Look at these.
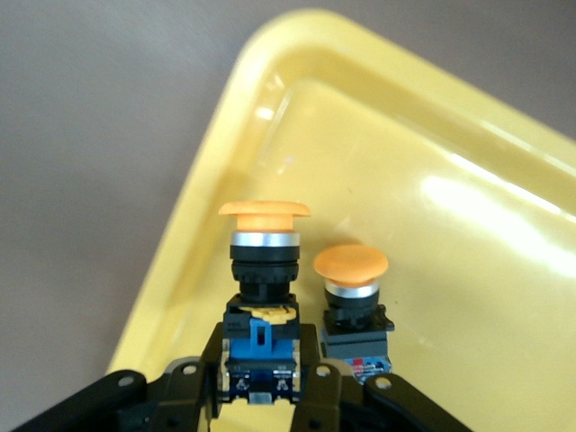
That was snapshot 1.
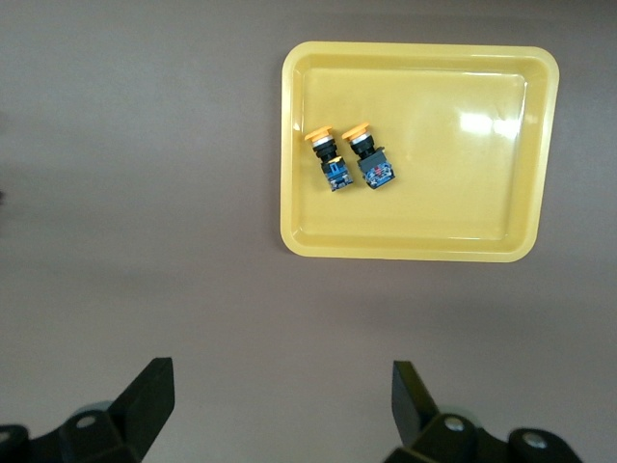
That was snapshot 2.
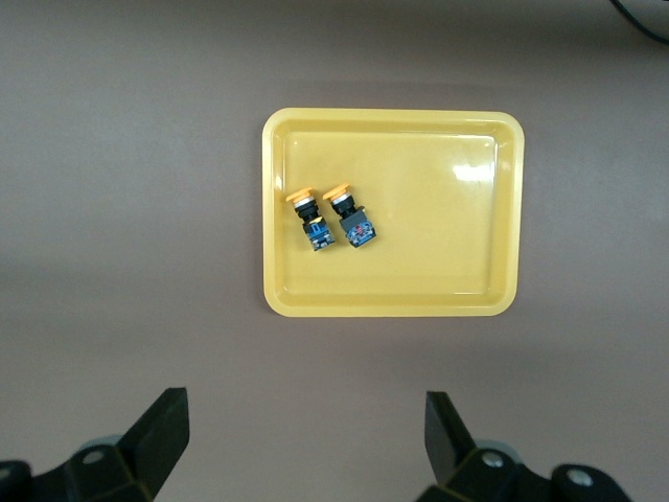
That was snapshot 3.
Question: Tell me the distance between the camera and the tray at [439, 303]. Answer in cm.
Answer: 53.9cm

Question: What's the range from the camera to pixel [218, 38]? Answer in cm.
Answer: 51.2cm

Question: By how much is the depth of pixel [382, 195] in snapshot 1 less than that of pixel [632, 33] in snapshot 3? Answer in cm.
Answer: 33.2cm

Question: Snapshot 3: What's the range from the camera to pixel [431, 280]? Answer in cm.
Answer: 55.8cm

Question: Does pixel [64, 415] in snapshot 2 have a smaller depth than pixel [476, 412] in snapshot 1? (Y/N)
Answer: N

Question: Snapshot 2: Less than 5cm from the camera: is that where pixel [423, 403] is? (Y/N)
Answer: N

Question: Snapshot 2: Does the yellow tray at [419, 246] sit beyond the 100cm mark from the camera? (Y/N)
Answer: N

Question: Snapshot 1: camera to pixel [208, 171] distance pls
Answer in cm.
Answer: 16.7cm

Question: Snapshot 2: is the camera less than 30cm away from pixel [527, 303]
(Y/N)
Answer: N

